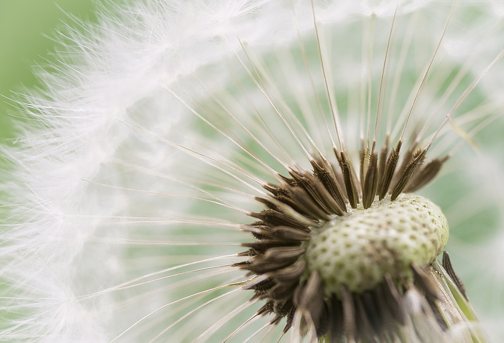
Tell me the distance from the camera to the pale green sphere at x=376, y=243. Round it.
about 5 centimetres
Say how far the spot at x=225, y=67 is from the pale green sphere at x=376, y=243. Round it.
about 2 centimetres
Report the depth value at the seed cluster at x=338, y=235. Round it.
about 5 centimetres
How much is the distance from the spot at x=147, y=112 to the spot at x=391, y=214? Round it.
about 2 centimetres
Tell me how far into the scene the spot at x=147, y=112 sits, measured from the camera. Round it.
about 7 centimetres
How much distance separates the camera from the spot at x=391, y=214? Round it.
about 5 centimetres
